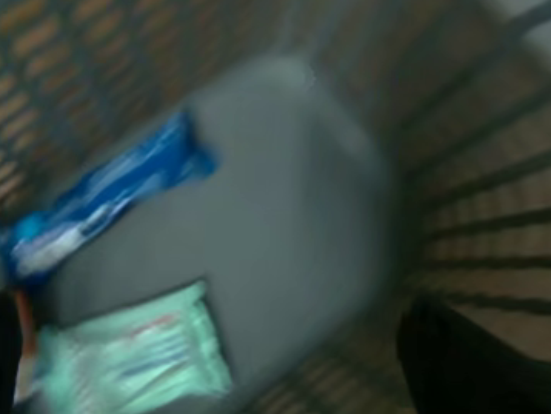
In the wrist cam view, is the pale green packet at (134,359) up or down from where the gripper points, and by how much?
Answer:
down: 243 mm
To get my fingers lined up with the pale green packet at (134,359), which way and how far do I move sideways?
Answer:
left: 56 mm
Say how far the tool tip is from the blue packet at (165,160).
Answer:
322 mm
How much does the wrist need to advance for the fingertips to be even with the pale green packet at (134,359)?
Answer:
199 mm
